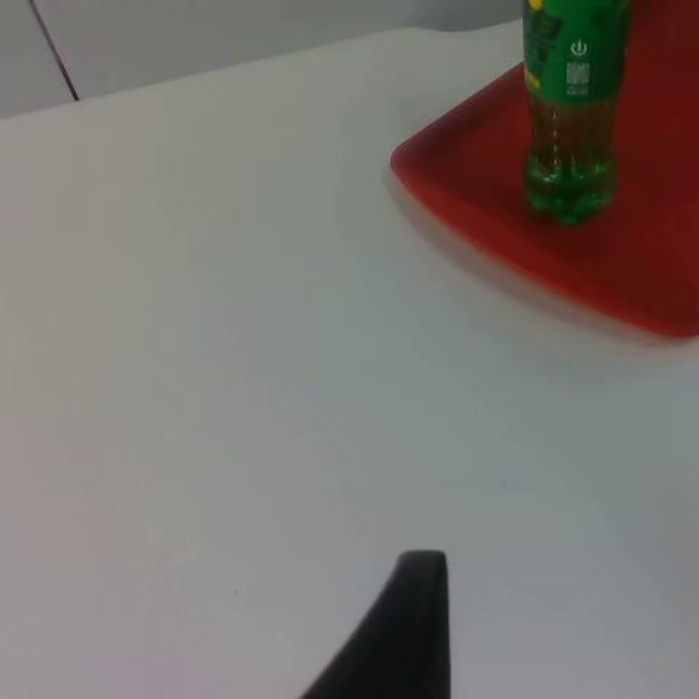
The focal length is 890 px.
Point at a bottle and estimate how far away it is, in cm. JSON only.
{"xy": [574, 37], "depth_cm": 46.7}
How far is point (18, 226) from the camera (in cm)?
61.0
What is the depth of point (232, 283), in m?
0.565
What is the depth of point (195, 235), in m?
0.596
